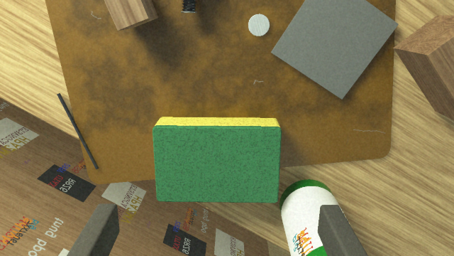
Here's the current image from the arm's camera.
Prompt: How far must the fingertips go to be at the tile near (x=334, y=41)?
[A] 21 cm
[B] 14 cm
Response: [A] 21 cm

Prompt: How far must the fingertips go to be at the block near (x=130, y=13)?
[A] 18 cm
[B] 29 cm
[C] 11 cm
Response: [A] 18 cm

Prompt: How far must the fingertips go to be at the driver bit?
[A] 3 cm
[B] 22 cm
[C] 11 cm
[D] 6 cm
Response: [B] 22 cm

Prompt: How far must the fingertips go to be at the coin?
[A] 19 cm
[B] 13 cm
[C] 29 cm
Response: [A] 19 cm

